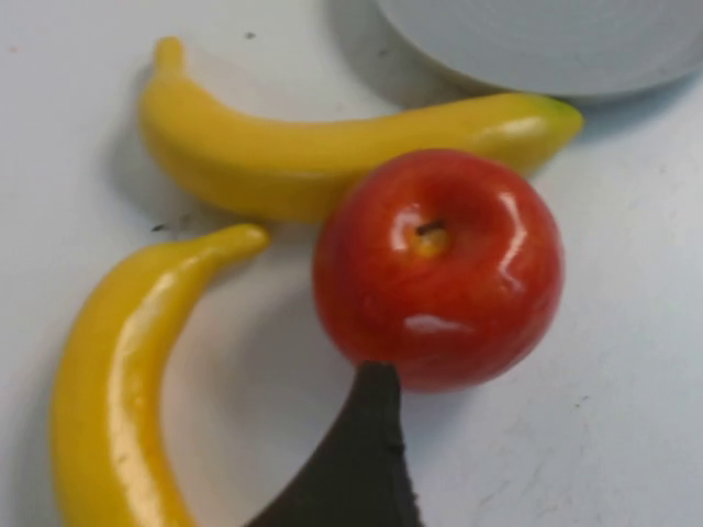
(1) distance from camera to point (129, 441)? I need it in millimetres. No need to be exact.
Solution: 210 mm
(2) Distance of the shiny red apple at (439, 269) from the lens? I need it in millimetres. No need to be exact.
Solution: 186 mm
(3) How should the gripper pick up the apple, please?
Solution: Please close the gripper gently around its sides, as its round, glossy surface could slip or roll.
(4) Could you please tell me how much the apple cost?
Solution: Sorry, the photo can't show that.
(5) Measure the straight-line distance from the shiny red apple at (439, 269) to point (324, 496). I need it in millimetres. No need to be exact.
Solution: 123 mm
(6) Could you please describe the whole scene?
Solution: Two yellow bananas and a shiny red apple lie on a white surface, with part of a round grey dish at the top right. The fruit looks smooth and glossy. A dark, blurry shape, probably part of the gripper, reaches in from the bottom edge.
